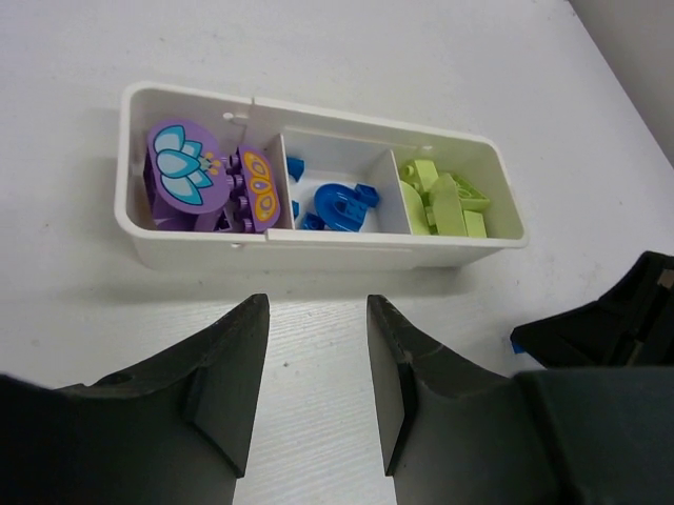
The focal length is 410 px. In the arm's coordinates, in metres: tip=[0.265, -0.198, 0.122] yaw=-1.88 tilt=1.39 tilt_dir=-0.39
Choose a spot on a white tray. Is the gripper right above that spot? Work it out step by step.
White tray: pixel (317, 240)
Where the gripper would land: (256, 371)
Offset right in the picture ≈ 0.016 m
Offset up in the picture ≈ 0.060 m
Picture right, in the arm's axes = (cos(yaw), sin(yaw)) = (cos(-1.88), sin(-1.88)) = (-0.304, -0.953)
Picture up, in the arm's axes = (-sin(yaw), cos(yaw)) = (0.953, -0.304)
Move = offset right × picture right + offset up × picture up = 0.016 × (-0.304, -0.953) + 0.060 × (0.953, -0.304) = (0.052, -0.033) m
New position = tip + move = (0.265, -0.198) + (0.052, -0.033) = (0.317, -0.231) m
Length of the move = √(0.052² + (-0.033)²) = 0.062 m
Lined up (within 0.02 m)? 0.062 ≥ 0.02, so no
